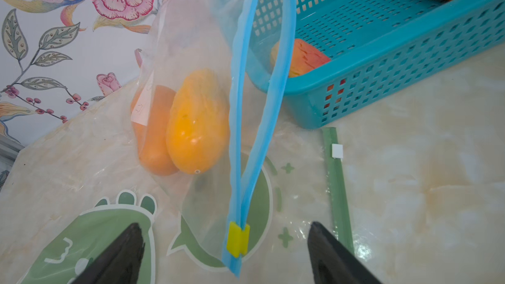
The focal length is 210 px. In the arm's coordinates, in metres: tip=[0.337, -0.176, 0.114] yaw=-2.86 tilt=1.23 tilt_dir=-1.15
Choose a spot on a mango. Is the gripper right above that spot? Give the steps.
Mango: pixel (307, 59)
Spot straight below the gripper: (237, 243)
Offset right in the image: about 0.073 m
Offset up in the image: about 0.155 m
Image right, in the arm's axes = (cos(yaw), sin(yaw)) = (cos(-2.86), sin(-2.86)) = (-0.961, -0.278)
Image up, in the arm's axes = (-sin(yaw), cos(yaw)) = (0.278, -0.961)
Move = offset right * image right + offset up * image up = 0.073 * (-0.961, -0.278) + 0.155 * (0.278, -0.961) = (-0.027, -0.169) m
Goal = tip + move = (0.337, -0.176) + (-0.027, -0.169) = (0.310, -0.345) m
Length of the move = sqrt((-0.027)^2 + (-0.169)^2) = 0.171 m
Lined up (within 0.02 m)? 0.171 >= 0.02, so no
